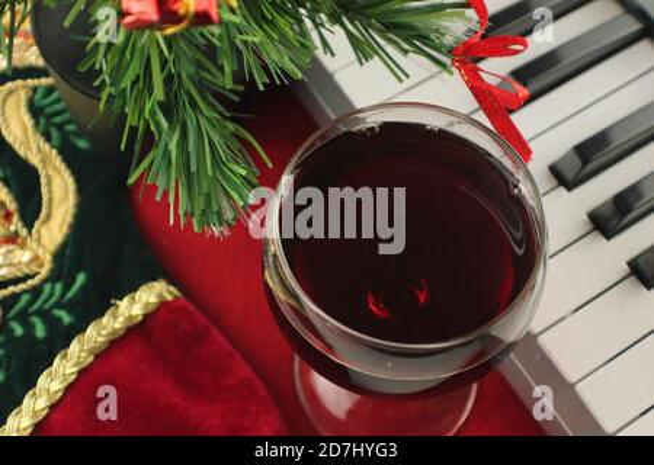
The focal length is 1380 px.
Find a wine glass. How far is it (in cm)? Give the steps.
Location: (400, 359)
Edge pixels: (368, 432), (443, 109)
Span in the image = √((443 - 368)² + (432 - 109)²) = 332 px
Physical span ≈ 9.9 cm
Depth = focal length · physical span / span in the image = 1380 · 9.9 / 332 = 41.2 cm
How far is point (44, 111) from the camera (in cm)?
50.4
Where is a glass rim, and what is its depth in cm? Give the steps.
Location: (382, 340)
Edge pixels: (275, 198), (545, 259)
Span in the image = √((545 - 275)² + (259 - 198)²) = 277 px
Physical span ≈ 8.2 cm
Depth = focal length · physical span / span in the image = 1380 · 8.2 / 277 = 40.9 cm
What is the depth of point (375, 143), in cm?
42.5
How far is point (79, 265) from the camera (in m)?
0.487
